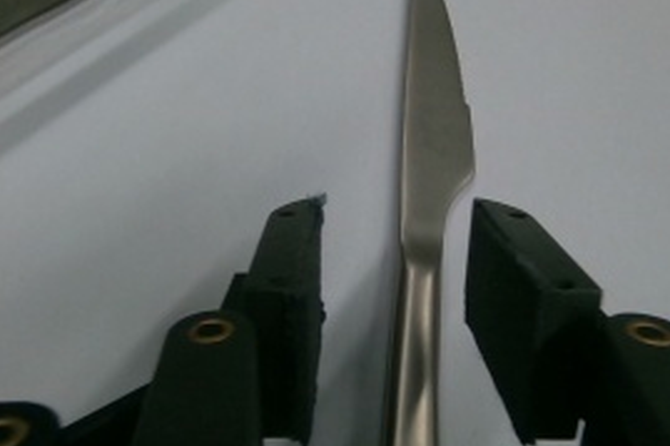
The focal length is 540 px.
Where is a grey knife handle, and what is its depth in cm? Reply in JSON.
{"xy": [417, 409], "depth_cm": 11.2}
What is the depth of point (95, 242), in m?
0.128
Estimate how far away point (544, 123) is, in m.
0.165
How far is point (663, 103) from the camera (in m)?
0.177
